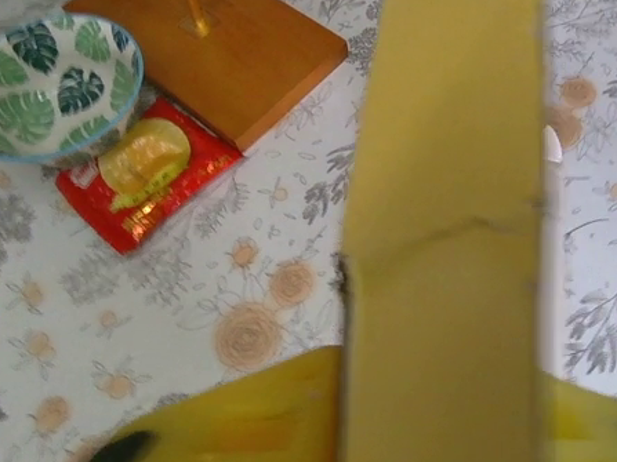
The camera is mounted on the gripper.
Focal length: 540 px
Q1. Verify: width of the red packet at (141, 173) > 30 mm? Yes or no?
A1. yes

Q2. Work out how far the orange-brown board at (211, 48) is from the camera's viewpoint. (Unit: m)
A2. I'd say 0.417 m.

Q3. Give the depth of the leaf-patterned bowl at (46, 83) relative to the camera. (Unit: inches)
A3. 15.7 in from the camera.

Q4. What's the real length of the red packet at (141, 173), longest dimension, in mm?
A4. Maybe 98 mm.

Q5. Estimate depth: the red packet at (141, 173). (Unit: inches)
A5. Maybe 14.4 in.

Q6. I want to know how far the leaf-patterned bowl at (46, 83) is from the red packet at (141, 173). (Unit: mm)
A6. They're about 114 mm apart.

